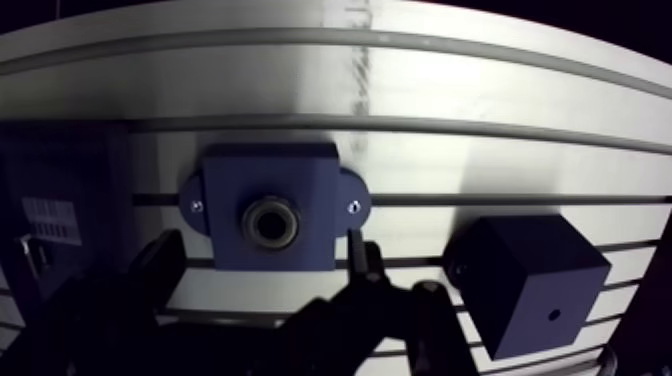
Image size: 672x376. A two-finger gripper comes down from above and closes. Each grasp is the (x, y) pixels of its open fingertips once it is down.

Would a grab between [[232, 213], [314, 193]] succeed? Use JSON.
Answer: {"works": false, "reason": "too_narrow"}

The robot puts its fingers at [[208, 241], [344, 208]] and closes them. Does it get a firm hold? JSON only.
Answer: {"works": true}

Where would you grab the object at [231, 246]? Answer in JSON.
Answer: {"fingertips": [[201, 203], [348, 204]]}

